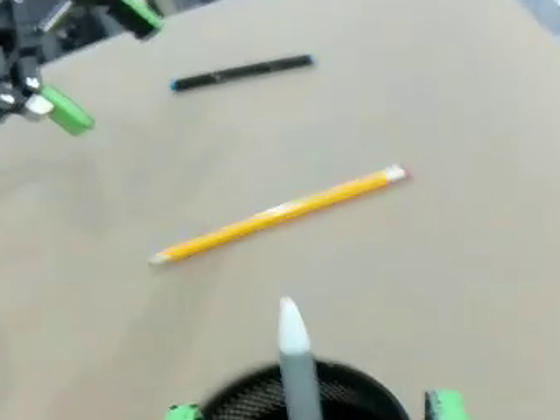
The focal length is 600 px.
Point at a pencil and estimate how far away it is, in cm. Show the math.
Position in the image: (374, 182)
Edges: (150, 261), (406, 169)
Apparent size = √((406 - 150)² + (261 - 169)²) = 272 px
Real size ≈ 18.0 cm
Depth = focal length · real size / apparent size = 600 · 18.0 / 272 = 39.7 cm
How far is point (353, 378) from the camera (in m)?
0.211
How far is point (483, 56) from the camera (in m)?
0.460
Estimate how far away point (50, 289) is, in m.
0.397
